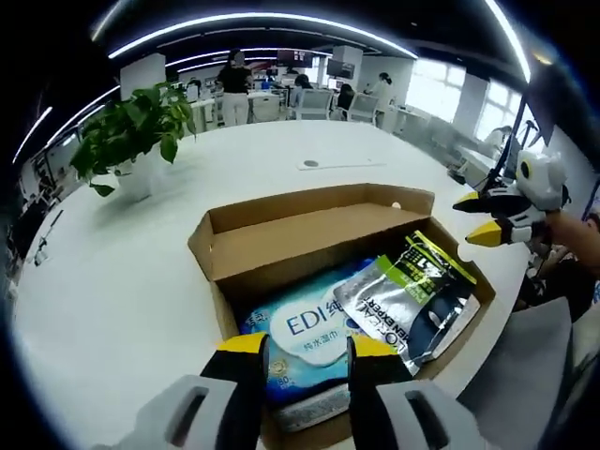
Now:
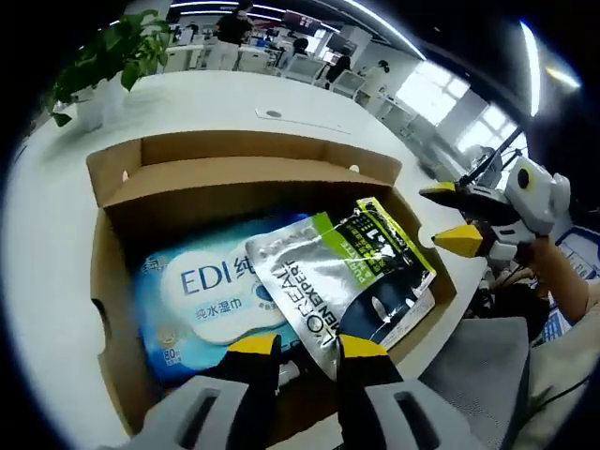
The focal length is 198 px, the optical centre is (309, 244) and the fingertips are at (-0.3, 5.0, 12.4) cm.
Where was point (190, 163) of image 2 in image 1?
[255, 228]
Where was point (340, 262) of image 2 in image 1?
[402, 291]
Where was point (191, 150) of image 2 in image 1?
[252, 216]
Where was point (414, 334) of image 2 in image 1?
[464, 334]
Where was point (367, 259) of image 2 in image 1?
[421, 283]
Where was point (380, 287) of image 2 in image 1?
[433, 302]
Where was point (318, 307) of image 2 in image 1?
[391, 327]
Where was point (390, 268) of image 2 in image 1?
[439, 287]
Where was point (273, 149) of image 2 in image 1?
[324, 202]
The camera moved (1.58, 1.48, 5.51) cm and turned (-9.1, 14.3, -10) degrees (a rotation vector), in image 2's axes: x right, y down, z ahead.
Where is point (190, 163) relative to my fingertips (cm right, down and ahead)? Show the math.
In image 1: (255, 228)
Lens distortion: too large to triangulate
Estimated depth ≈ 18.8 cm
Right of the camera ≈ -13.9 cm
Down from the camera ≈ -9.5 cm
Offset = (right, down, depth) - fingertips = (-13.9, -9.5, 18.8) - (-0.3, 5.0, 12.4) = (-13.6, -14.5, 6.4) cm
Is that point where the fingertips would close? no
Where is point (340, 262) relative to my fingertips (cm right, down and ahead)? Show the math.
In image 1: (402, 291)
Lens distortion: small
With the camera's turn undone = (402, 291) rotated by (9.1, -14.3, 10) degrees = (340, 266)
Parallax in y = 266 - 262 = 4 px, too small to triangulate
Estimated depth ≈ 15.6 cm
Right of the camera = (x - centre x) × depth / focal length = (340 - 309) × 15.6 / 198 = 2.4 cm
Down from the camera = (y - centre y) × depth / focal length = (262 - 244) × 15.6 / 198 = 1.4 cm
Offset = (right, down, depth) - fingertips = (2.4, 1.4, 15.6) - (-0.3, 5.0, 12.4) = (2.7, -3.6, 3.2) cm
Is that point where the fingertips would close? no
